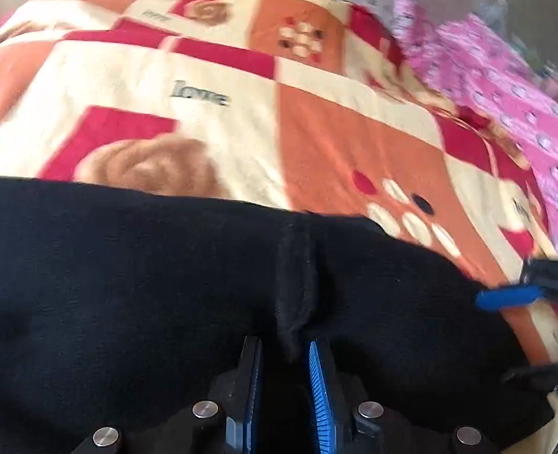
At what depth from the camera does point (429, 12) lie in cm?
116.5

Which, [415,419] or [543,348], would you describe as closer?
[415,419]

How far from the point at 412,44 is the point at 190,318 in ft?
3.838

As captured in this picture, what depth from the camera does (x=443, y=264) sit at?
0.569 ft

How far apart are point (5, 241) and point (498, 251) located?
43.4 centimetres

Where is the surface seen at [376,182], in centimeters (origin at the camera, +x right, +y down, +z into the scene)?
(9.4, -4.5, 30.5)

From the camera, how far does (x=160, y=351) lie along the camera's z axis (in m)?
0.097

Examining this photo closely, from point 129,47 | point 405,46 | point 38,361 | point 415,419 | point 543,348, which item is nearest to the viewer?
point 38,361

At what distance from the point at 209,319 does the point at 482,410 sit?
0.141 m

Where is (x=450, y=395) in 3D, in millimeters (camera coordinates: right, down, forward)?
(80, 75, 121)

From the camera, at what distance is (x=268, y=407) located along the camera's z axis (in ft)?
0.324

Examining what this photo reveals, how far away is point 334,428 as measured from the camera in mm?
67

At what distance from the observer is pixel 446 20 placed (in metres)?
1.190

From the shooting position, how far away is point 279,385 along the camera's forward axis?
10.6cm

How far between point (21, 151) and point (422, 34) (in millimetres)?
1194

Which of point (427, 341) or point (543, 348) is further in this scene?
point (543, 348)

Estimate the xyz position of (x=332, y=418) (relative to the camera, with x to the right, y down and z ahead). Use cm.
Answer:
(1.3, 4.7, 7.0)

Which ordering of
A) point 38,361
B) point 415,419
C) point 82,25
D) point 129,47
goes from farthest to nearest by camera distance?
1. point 82,25
2. point 129,47
3. point 415,419
4. point 38,361

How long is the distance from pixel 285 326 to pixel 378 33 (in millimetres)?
1004

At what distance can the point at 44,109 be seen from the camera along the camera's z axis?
0.219 m

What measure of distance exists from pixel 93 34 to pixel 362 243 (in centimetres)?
36.9

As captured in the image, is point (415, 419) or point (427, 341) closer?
point (415, 419)

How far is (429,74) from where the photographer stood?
993 millimetres
